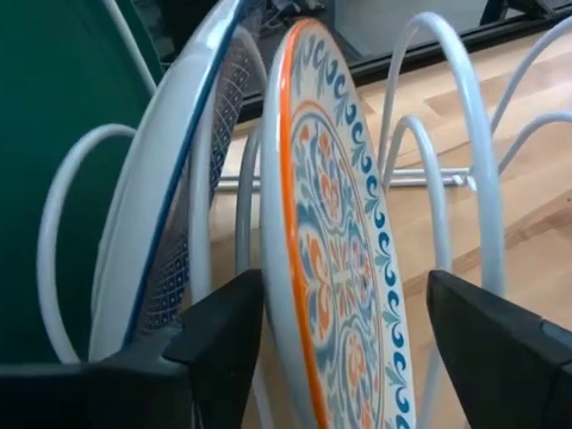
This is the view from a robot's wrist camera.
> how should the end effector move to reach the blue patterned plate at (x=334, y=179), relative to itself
left by 0.0 inches, then up by 0.6 inches, then forward by 2.4 inches
